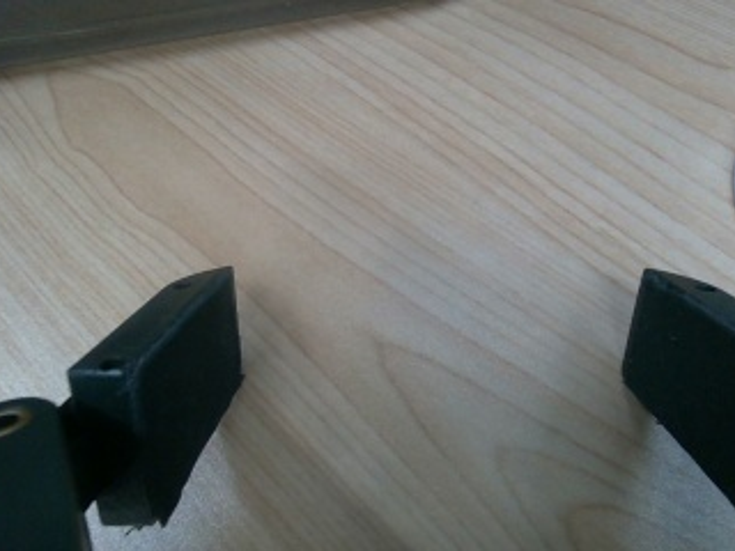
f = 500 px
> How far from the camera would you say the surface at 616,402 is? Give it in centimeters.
9.7 cm
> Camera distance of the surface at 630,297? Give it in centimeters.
10.7 cm
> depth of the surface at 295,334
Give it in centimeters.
10.6 cm
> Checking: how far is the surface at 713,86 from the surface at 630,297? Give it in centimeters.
7.6 cm
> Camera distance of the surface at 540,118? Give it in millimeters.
133 mm
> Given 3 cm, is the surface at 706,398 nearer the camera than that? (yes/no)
No
